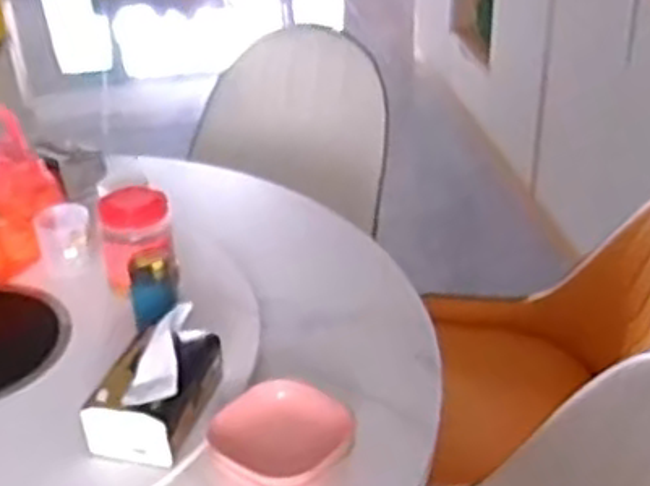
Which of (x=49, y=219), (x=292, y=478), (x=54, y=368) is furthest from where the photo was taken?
(x=49, y=219)

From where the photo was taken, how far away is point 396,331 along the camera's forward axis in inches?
49.59

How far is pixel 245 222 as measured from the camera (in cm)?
155.1

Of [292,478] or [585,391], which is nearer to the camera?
[292,478]

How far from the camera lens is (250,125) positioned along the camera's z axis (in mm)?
2130

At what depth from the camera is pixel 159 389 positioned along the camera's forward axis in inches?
40.18

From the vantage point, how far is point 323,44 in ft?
6.513

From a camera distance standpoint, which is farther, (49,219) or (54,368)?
(49,219)

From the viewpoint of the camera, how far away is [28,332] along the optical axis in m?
1.282

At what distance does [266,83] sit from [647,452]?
121.4cm

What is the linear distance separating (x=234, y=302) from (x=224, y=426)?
0.284 metres

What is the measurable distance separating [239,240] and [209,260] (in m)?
0.211

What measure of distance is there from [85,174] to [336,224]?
0.426 meters

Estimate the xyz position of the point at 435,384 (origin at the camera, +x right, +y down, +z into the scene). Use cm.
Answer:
(13.7, 17.6, 119.7)

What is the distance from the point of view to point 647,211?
1.605 m

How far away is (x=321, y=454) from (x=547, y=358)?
32.37 inches

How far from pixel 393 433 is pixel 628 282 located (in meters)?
0.678

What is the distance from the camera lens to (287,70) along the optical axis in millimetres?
2045

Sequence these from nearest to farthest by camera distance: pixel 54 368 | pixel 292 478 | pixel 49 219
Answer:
pixel 292 478 → pixel 54 368 → pixel 49 219

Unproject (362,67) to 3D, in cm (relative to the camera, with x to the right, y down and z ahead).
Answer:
(7.6, -35.5, 200.1)

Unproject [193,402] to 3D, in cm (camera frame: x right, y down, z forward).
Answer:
(-14.4, 17.6, 106.9)

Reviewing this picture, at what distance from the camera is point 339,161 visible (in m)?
2.069
